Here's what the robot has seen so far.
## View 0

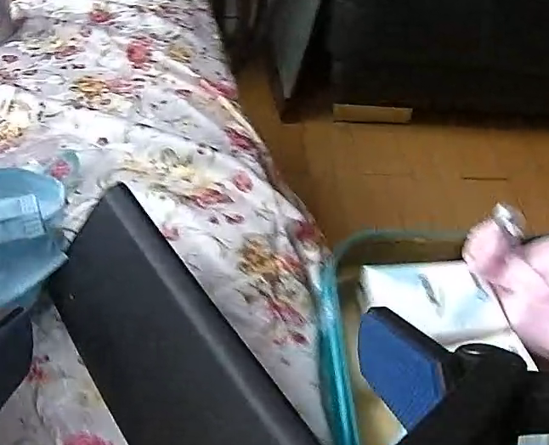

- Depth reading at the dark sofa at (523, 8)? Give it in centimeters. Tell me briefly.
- Around 99.5 centimetres.
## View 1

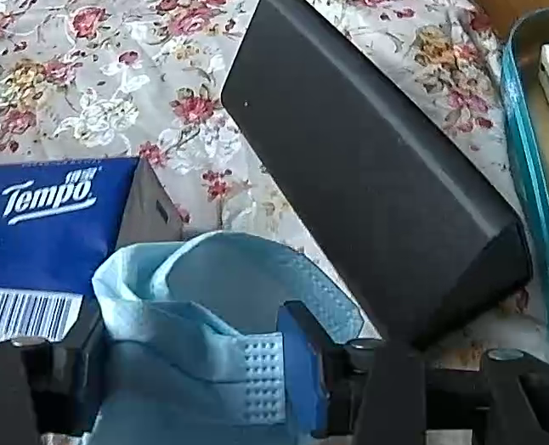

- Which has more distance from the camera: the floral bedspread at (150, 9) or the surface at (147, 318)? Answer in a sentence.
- The floral bedspread at (150, 9) sits farther back.
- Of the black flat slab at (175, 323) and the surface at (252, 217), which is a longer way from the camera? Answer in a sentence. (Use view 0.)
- The surface at (252, 217) sits farther back.
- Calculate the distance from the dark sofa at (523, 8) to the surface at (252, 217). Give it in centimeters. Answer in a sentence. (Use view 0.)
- I'd say 83.9 centimetres.
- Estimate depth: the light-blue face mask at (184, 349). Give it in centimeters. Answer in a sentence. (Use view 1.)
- It's about 11.8 centimetres away.
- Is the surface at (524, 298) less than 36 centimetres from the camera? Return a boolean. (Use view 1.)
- true
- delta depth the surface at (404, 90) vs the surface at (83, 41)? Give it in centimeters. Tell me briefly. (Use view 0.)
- Roughly 61.5 centimetres.
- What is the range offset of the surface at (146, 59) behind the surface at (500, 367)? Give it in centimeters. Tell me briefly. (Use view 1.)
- 26.9 centimetres behind.
